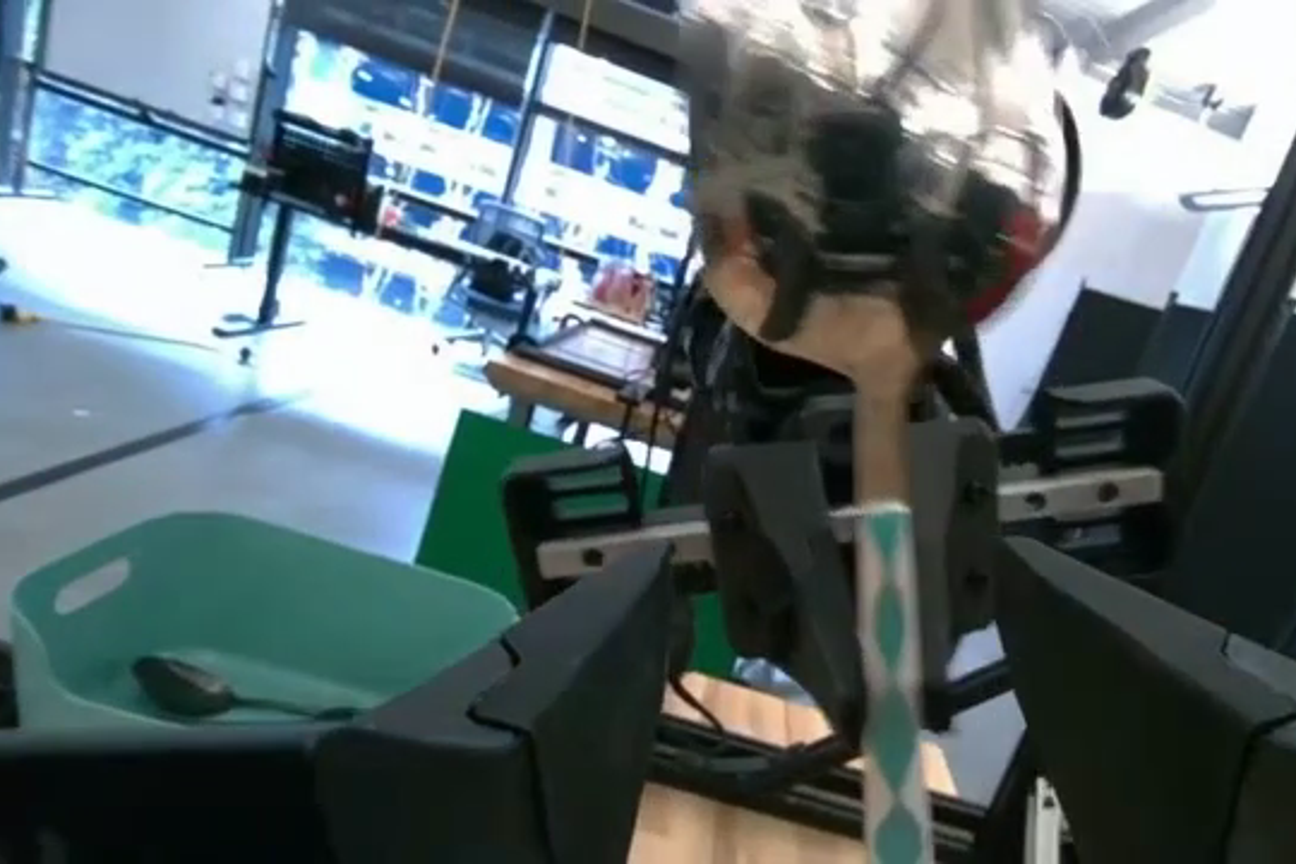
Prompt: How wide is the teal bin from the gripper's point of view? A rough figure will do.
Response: roughly 14 centimetres

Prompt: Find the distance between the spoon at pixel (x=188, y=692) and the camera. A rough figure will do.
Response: About 55 centimetres from the camera.

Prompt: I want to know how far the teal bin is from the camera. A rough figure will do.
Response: The depth is 62 centimetres.

